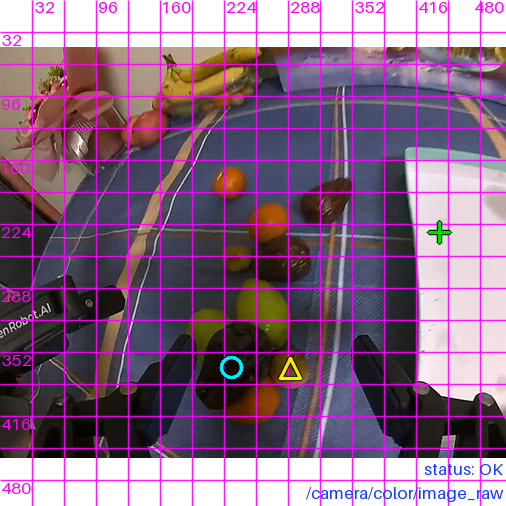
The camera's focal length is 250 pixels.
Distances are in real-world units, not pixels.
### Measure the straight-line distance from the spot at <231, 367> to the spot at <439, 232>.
Somewhere around 18.3 cm.

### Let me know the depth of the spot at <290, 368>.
Approximately 14.0 cm.

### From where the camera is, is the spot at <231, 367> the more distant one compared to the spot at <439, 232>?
No.

